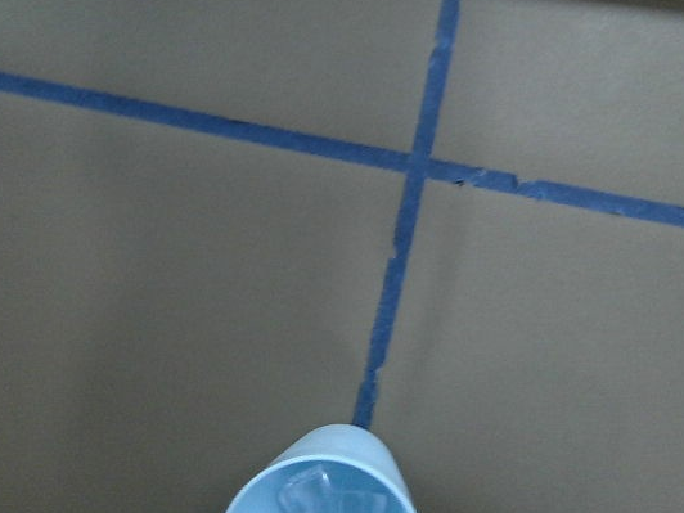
What distance separates pixel 215,280 from the camera? Reply in plain English. Roughly 0.301 m from the viewpoint.
How far away does pixel 559,446 sit from the point where this was shot? Reply in plain English. Its depth is about 0.286 m.
For this image, determine the depth of pixel 210,466. Reply in plain English. About 0.300 m.
